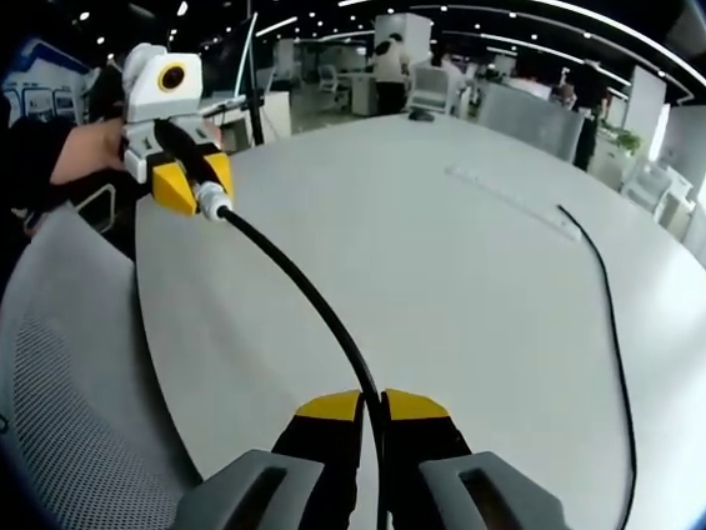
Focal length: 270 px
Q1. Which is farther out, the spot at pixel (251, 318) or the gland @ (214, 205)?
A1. The spot at pixel (251, 318) is more distant.

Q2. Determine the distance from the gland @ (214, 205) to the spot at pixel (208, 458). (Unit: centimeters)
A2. About 19.2 cm, straight-line.

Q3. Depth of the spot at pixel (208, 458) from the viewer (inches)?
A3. Looks like 5.7 in.

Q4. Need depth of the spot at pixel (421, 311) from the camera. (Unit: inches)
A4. 9.9 in from the camera.

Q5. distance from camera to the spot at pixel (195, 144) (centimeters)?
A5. 17.8 cm from the camera.

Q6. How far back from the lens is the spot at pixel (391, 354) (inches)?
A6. Roughly 8.6 in.

